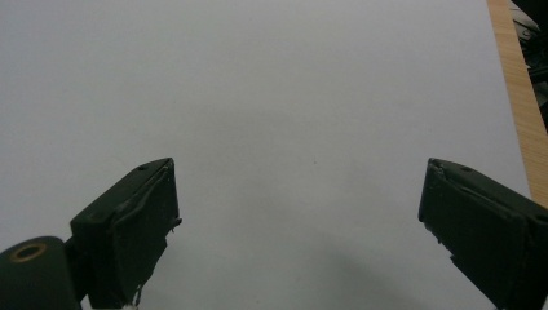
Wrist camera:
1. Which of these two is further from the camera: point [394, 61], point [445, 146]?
Point [394, 61]
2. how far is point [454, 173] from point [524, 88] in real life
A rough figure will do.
232 mm
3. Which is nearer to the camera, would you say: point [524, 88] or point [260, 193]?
Point [260, 193]
